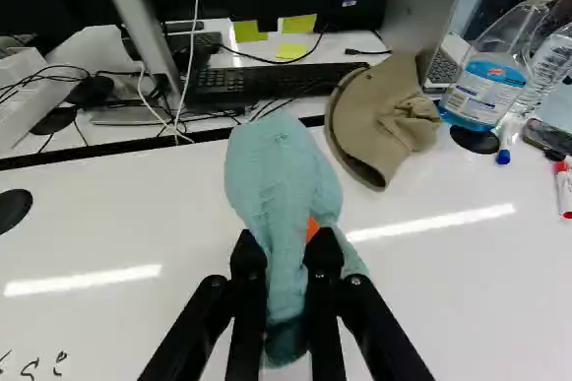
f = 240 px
[INFO] the spray bottle seen at (485, 83)/the green towel seen at (281, 173) closer to camera: The green towel.
[INFO] camera-nearest of the keyboard seen at (255, 81) and the tan cap seen at (385, 123): The tan cap.
[INFO] true width of the tan cap seen at (385, 123): 0.22 metres.
